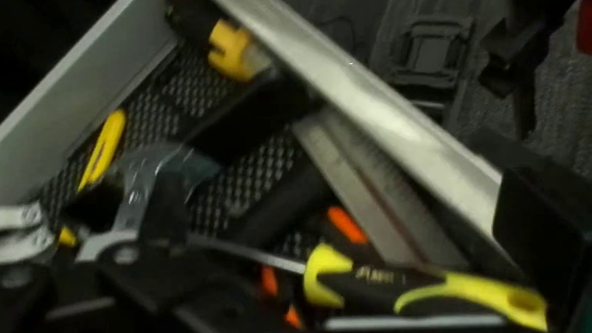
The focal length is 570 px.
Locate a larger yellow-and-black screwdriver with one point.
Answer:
(422,289)

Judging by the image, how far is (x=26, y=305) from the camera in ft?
0.306

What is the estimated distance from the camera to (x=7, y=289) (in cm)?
9.7

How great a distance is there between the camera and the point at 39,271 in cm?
10.2

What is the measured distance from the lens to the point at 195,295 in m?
0.093

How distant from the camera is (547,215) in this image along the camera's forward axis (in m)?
0.138

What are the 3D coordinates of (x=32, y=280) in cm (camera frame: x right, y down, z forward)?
(-4.8, 2.1, 10.0)

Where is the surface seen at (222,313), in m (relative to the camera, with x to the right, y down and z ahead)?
(-0.011, 0.023, 0.088)

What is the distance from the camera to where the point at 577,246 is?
0.124 metres

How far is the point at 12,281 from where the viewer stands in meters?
0.099

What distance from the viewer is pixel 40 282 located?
0.100 meters

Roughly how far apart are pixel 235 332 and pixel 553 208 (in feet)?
0.289
